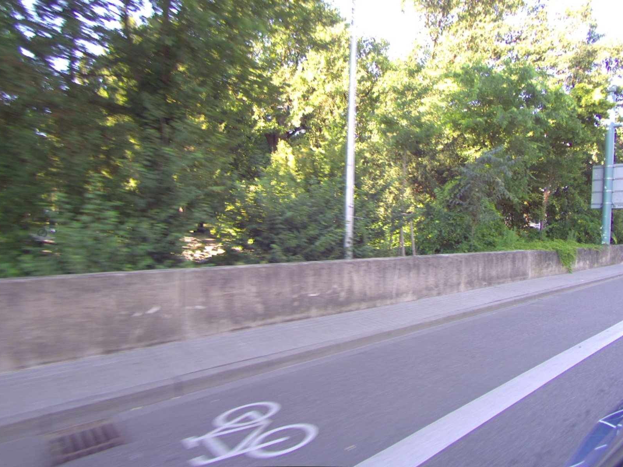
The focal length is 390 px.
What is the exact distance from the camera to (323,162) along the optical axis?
1010 cm

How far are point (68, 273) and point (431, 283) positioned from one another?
6.20 metres

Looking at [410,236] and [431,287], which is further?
[410,236]

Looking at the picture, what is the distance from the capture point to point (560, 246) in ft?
39.4

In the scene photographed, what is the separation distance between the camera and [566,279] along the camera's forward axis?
35.1ft

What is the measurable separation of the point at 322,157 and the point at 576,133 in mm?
11715

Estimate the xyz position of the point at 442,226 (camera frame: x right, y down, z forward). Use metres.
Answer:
(4.14, -0.21, 12.30)

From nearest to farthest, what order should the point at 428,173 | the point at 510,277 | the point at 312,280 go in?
the point at 312,280, the point at 510,277, the point at 428,173

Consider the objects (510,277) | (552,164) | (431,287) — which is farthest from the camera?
(552,164)

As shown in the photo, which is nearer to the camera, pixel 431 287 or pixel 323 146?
pixel 431 287

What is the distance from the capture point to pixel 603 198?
17.8 m

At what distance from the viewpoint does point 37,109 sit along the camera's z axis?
487 cm

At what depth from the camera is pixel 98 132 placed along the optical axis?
553cm

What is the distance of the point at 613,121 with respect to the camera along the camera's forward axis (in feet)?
56.3

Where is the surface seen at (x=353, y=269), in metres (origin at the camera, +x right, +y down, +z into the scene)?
(0.67, 0.56, 6.29)

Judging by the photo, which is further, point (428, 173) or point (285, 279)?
point (428, 173)

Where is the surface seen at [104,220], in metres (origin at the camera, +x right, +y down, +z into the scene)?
(-2.34, -0.14, 4.29)

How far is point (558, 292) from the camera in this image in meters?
9.19

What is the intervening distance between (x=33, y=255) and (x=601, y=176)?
69.8 feet

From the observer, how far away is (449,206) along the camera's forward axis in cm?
1339

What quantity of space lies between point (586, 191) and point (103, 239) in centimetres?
2127

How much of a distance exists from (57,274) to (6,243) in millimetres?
778

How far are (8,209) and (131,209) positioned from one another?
1.35m
